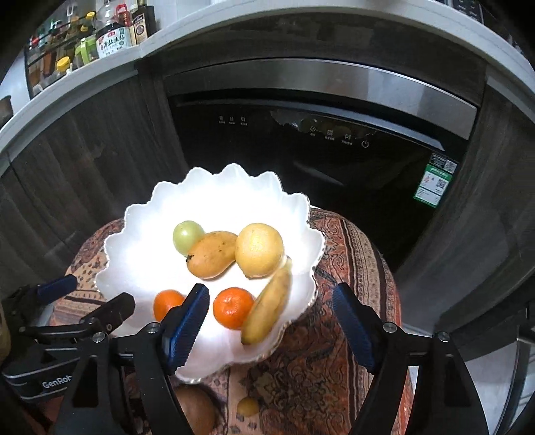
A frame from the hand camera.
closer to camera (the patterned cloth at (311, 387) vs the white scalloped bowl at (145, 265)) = The patterned cloth.
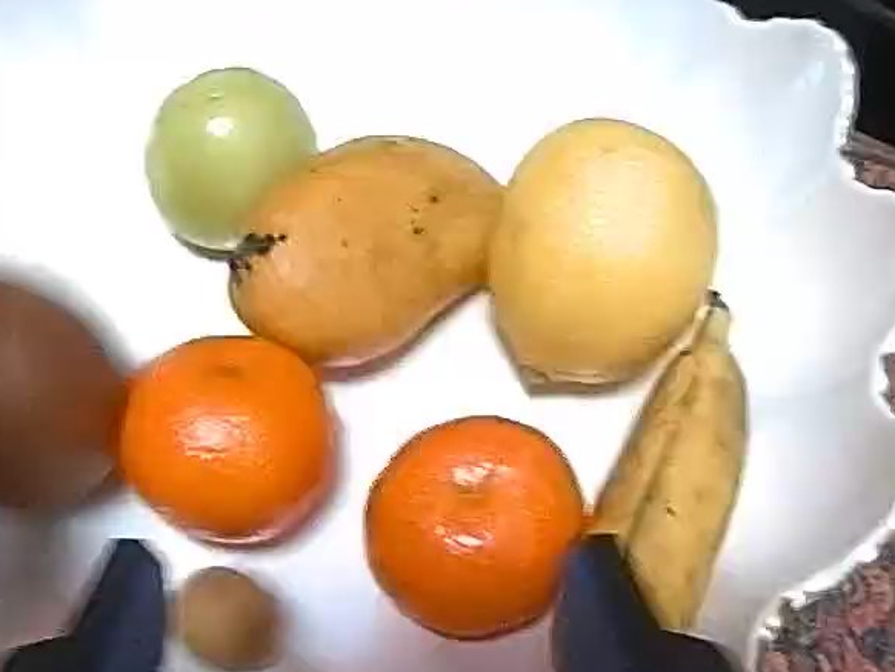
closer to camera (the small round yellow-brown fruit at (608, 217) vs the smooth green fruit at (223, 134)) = The small round yellow-brown fruit.
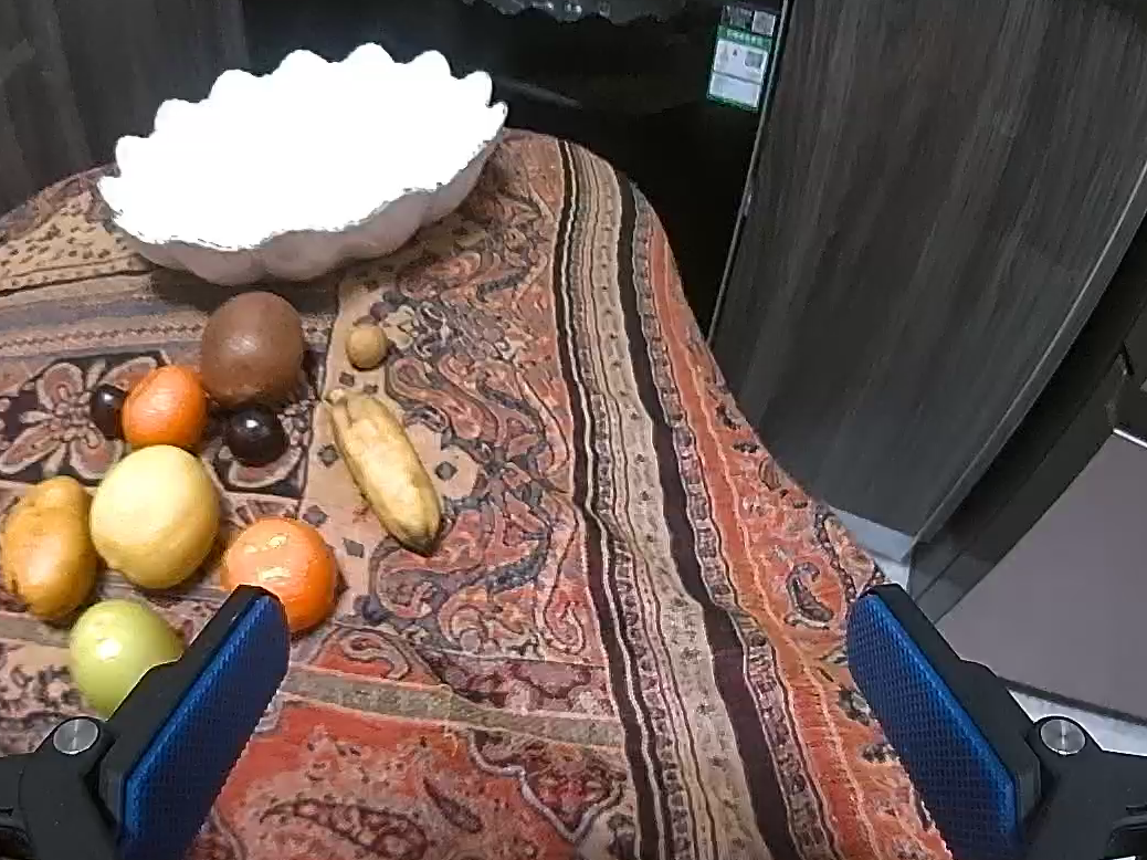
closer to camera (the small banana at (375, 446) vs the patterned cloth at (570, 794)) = The patterned cloth.
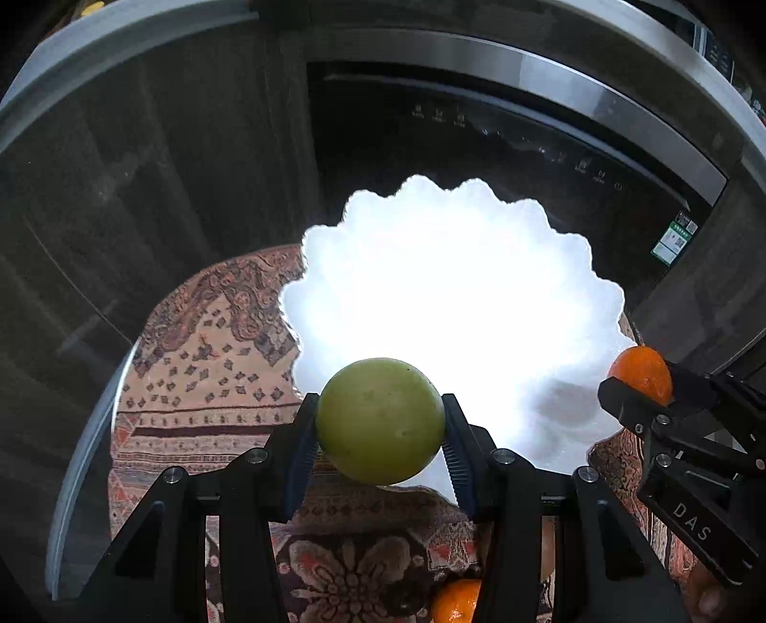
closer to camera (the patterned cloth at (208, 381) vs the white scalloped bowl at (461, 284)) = The patterned cloth.
